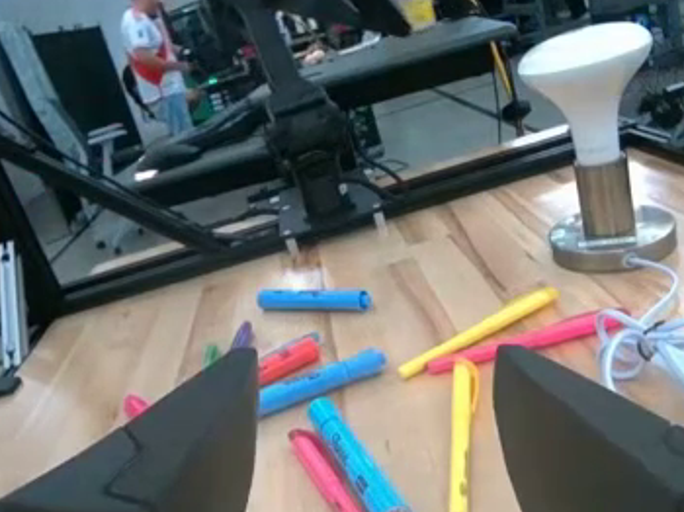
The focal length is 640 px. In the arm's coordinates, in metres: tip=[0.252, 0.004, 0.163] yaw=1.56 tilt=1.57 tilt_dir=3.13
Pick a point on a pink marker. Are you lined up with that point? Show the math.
Pink marker: at (575, 327)
Going straight down, the gripper lands: below the image
Offset right in the image ~ 0.119 m
Offset up in the image ~ 0.284 m
Image right, in the arm's axes = (cos(yaw), sin(yaw)) = (cos(1.56), sin(1.56)) = (0.011, 1.000)
Image up, in the arm's axes = (-sin(yaw), cos(yaw)) = (-1.000, 0.011)
Move = offset right * image right + offset up * image up = 0.119 * (0.011, 1.000) + 0.284 * (-1.000, 0.011) = (-0.283, 0.122) m
Target = tip + move = (0.252, 0.004) + (-0.283, 0.122) = (-0.031, 0.126) m
Length of the move = sqrt((-0.283)**2 + 0.122**2) = 0.308 m
Lined up (within 0.02 m)? 0.308 >= 0.02, so no
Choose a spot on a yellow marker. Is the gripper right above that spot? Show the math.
Yellow marker: at (542, 298)
Going straight down, the gripper lands: below the image
Offset right in the image ~ 0.113 m
Offset up in the image ~ 0.334 m
Image right, in the arm's axes = (cos(yaw), sin(yaw)) = (cos(1.56), sin(1.56)) = (0.011, 1.000)
Image up, in the arm's axes = (-sin(yaw), cos(yaw)) = (-1.000, 0.011)
Move = offset right * image right + offset up * image up = 0.113 * (0.011, 1.000) + 0.334 * (-1.000, 0.011) = (-0.333, 0.117) m
Target = tip + move = (0.252, 0.004) + (-0.333, 0.117) = (-0.081, 0.121) m
Length of the move = sqrt((-0.333)**2 + 0.117**2) = 0.353 m
Lined up (within 0.02 m)? 0.353 >= 0.02, so no
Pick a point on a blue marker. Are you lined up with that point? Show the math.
Blue marker: at (376, 493)
Going straight down, the gripper lands: below the image
Offset right in the image ~ -0.028 m
Offset up in the image ~ 0.165 m
Image right, in the arm's axes = (cos(yaw), sin(yaw)) = (cos(1.56), sin(1.56)) = (0.011, 1.000)
Image up, in the arm's axes = (-sin(yaw), cos(yaw)) = (-1.000, 0.011)
Move = offset right * image right + offset up * image up = -0.028 * (0.011, 1.000) + 0.165 * (-1.000, 0.011) = (-0.165, -0.026) m
Target = tip + move = (0.252, 0.004) + (-0.165, -0.026) = (0.087, -0.022) m
Length of the move = sqrt((-0.165)**2 + (-0.026)**2) = 0.167 m
Lined up (within 0.02 m)? 0.167 >= 0.02, so no
